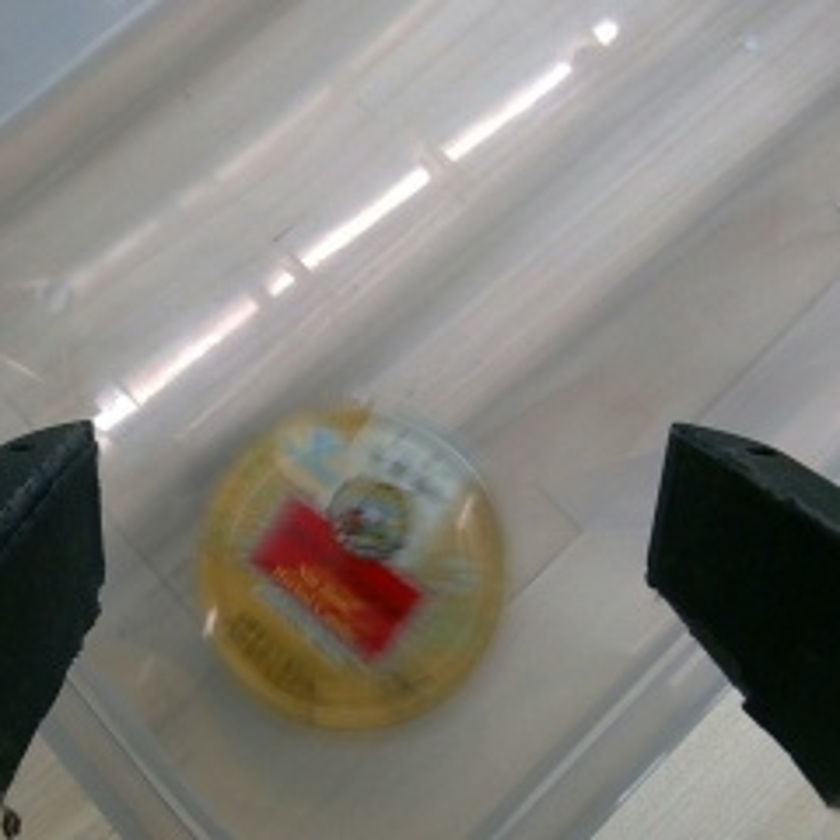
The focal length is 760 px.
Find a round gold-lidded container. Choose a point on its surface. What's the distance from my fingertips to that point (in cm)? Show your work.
Where the fingertips would meet: pixel (376, 470), depth ≈ 11.4 cm
Round gold-lidded container: pixel (351, 565), depth ≈ 17.7 cm
Forward = object depth − fingertip depth = 17.7 − 11.4 = 6.3 cm
Right of the fingertips ≈ 0.0 cm
Down from the fingertips ≈ 2.6 cm
Straight-line distance = √(forward² + right² + down²) = √(6.3² + 0.0² + 2.6²) = 6.8 cm
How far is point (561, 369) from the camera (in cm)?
21.2
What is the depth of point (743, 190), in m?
0.22
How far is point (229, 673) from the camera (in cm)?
19.9
